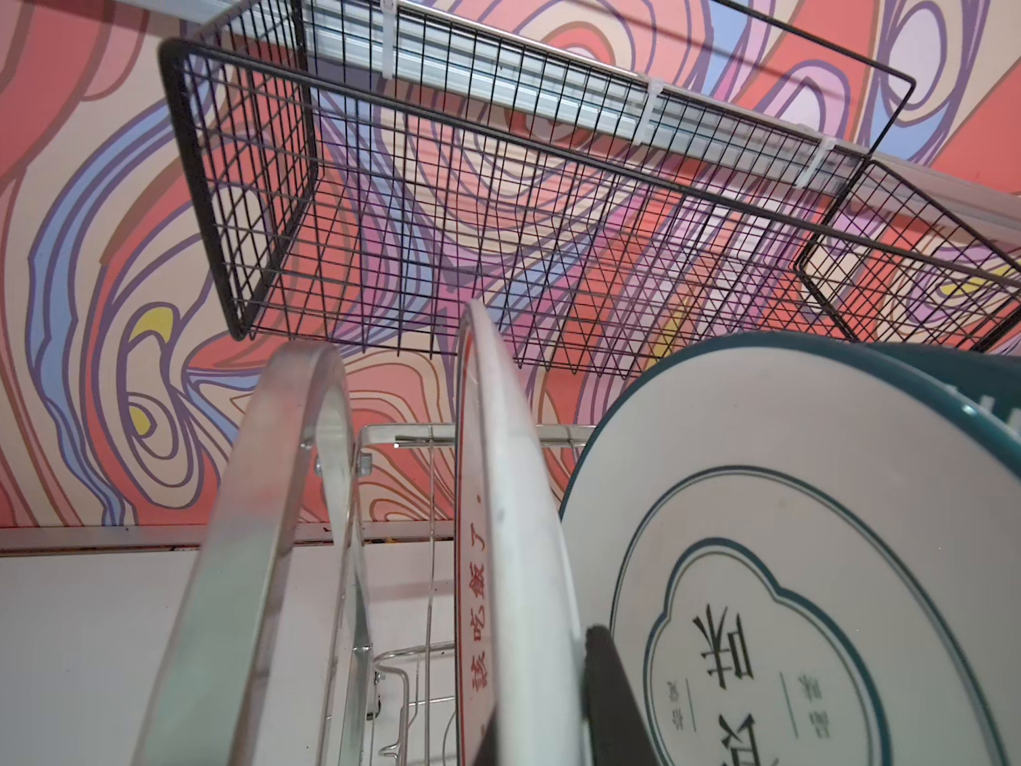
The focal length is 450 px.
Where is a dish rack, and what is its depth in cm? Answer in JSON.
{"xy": [419, 161], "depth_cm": 31.8}
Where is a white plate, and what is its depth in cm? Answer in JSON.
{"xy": [960, 657], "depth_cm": 9.2}
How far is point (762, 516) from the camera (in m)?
0.14
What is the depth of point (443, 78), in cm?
24.9
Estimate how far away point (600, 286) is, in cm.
41.1
